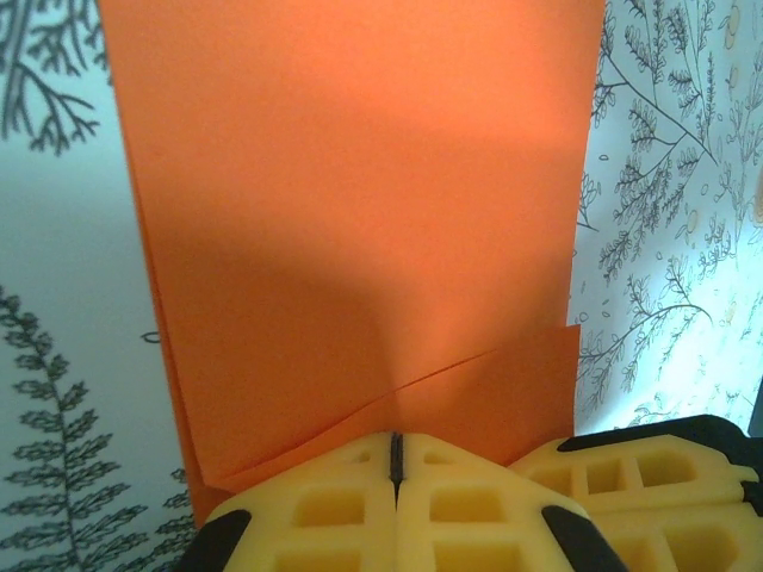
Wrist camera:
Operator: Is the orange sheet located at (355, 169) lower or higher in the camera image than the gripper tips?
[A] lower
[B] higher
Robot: [B]
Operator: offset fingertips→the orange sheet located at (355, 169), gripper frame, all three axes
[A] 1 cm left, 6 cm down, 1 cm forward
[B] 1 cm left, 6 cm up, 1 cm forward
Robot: [B]
